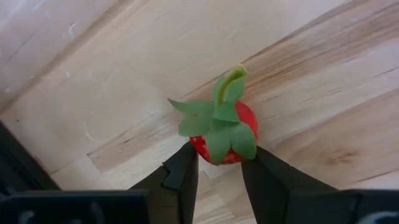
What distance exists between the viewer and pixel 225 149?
0.277 ft

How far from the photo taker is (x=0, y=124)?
5.61 inches

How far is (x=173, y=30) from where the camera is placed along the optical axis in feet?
0.321

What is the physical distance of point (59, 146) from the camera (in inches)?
5.61

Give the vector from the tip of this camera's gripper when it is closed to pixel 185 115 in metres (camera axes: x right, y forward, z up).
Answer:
(-0.019, 0.003, 0.018)

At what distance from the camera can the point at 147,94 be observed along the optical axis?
11.4cm

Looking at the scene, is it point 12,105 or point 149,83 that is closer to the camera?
point 149,83

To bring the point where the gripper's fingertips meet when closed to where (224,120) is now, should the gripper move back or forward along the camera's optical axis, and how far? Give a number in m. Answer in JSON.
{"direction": "back", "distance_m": 0.024}

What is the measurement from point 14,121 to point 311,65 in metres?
0.192

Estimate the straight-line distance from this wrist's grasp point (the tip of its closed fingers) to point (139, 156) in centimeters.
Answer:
5.6

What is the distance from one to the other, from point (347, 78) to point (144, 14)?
3.91 inches

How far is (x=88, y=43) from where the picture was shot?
0.109 m

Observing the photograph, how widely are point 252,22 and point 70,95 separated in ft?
0.371

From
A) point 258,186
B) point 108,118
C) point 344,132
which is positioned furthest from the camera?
point 108,118

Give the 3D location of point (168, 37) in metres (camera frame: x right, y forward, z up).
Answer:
(-0.016, 0.100, 0.038)

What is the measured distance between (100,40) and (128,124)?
0.049 m

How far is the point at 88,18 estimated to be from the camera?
104 mm

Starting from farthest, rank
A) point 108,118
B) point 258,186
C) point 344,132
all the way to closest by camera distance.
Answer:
point 108,118 → point 344,132 → point 258,186

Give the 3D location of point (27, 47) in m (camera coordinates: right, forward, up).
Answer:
(-0.102, 0.117, 0.040)

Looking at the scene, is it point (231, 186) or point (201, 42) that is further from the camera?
point (231, 186)

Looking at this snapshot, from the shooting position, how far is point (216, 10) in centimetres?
9.1

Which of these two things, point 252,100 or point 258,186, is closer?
point 258,186

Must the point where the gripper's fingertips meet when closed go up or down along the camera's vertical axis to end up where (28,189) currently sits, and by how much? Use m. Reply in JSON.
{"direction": "down", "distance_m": 0.037}

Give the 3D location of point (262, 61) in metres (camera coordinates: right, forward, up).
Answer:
(0.029, 0.095, 0.025)

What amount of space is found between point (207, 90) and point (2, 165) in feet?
0.515

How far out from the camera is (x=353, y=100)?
94mm

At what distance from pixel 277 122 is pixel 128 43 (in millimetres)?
88
